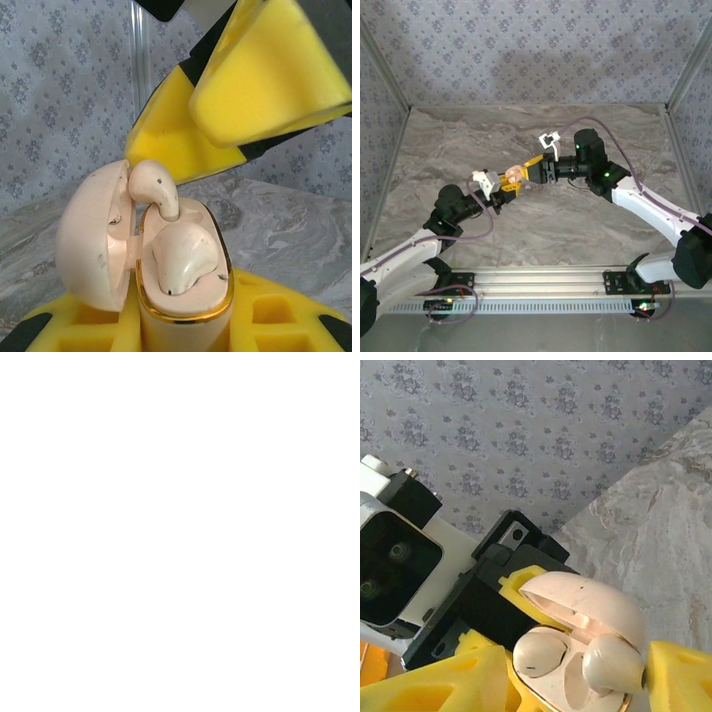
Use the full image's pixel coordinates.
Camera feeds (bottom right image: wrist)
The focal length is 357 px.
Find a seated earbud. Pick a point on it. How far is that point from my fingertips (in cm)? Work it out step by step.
Where the fingertips would meet: at (576, 660), depth ≈ 9.3 cm
Seated earbud: at (540, 653), depth ≈ 11.3 cm
Forward = object depth − fingertip depth = 11.3 − 9.3 = 2.0 cm
Right of the fingertips ≈ -1.1 cm
Down from the fingertips ≈ 0.5 cm
Straight-line distance = √(forward² + right² + down²) = √(2.0² + (-1.1)² + 0.5²) = 2.3 cm
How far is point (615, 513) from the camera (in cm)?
60.9
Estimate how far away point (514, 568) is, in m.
0.166
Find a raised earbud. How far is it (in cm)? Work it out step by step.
Location: (613, 662)
Edges: (611, 690), (615, 636)
Size in the image = √((615 − 611)² + (690 − 636)²) = 54 px
Actual size ≈ 1.4 cm
Depth = focal length × actual size / size in the image = 357 × 1.4 / 54 = 9.3 cm
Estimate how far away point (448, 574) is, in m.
0.189
